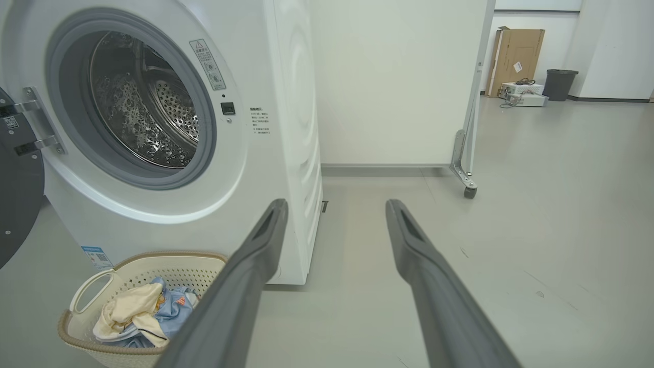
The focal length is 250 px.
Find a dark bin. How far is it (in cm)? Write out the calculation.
Location: (559, 84)
Opposite edges: (545, 82), (571, 87)
Span in pixels = sqrt((571 - 545)**2 + (87 - 82)**2) = 26 px
Physical span ~ 23.1 cm
Distance from the camera = focal length * physical span / span in pixels = 250 * 23.1 / 26 = 222.1 cm
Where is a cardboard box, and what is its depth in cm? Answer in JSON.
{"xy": [515, 59], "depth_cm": 238.7}
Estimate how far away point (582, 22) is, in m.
2.12
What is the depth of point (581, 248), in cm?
70.8
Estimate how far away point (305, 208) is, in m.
0.63
